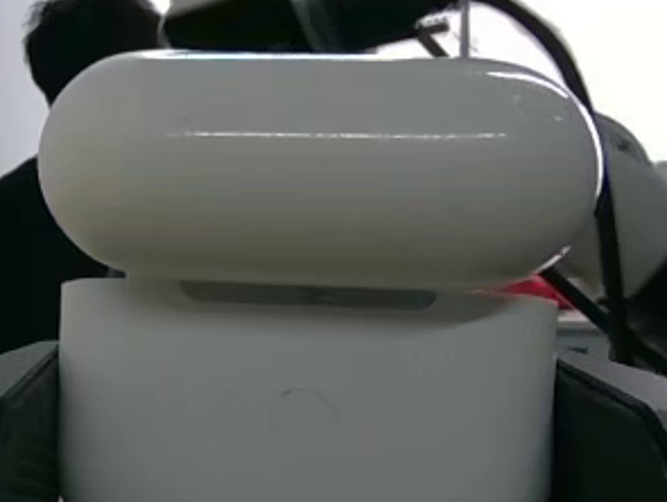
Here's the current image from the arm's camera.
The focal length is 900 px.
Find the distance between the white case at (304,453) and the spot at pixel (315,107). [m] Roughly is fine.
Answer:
0.03m.
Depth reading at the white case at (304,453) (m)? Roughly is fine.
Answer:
0.08m.
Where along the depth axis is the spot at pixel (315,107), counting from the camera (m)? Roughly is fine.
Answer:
0.08m.
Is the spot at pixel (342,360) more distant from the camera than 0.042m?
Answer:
Yes.
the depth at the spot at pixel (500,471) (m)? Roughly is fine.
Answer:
0.09m.
